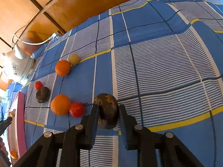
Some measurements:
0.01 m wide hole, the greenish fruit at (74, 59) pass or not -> no
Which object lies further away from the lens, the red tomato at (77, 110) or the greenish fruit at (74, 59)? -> greenish fruit
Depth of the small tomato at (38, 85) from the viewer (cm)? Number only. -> 25.7
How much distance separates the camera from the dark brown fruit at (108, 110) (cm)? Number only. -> 12.1
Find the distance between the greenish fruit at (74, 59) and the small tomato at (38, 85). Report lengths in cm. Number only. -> 14.7
